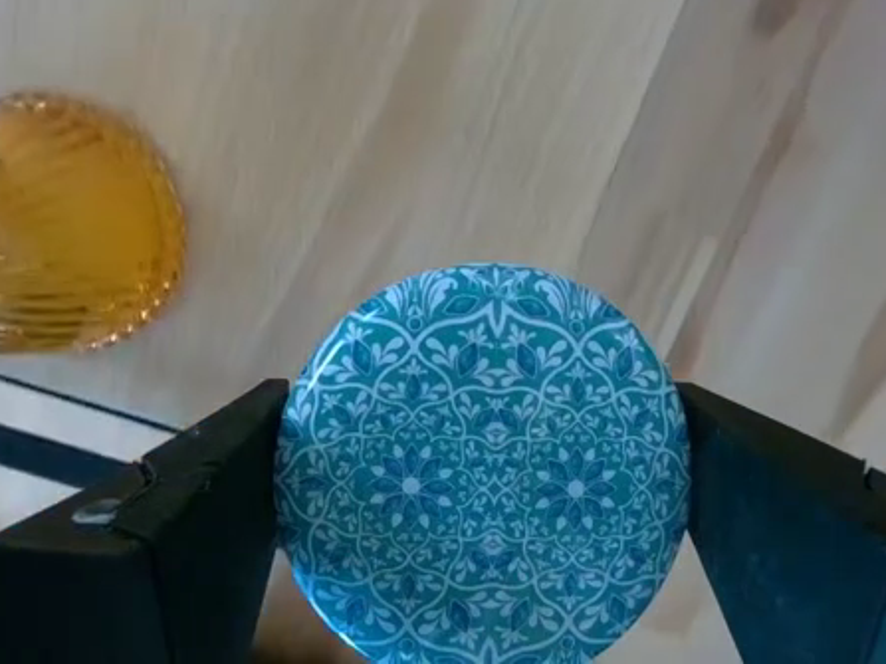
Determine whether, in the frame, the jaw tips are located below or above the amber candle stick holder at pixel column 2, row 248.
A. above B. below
B
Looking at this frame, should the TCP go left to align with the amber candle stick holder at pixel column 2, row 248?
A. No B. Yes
B
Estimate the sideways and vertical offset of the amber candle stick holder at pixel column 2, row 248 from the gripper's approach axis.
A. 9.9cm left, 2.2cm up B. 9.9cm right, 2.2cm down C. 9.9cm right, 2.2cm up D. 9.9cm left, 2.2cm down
A
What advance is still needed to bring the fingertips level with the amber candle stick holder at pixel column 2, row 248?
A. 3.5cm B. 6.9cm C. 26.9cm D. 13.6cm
A
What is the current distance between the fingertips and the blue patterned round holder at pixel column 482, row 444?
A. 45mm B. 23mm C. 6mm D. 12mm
B
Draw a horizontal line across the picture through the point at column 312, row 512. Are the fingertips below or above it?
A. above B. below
A
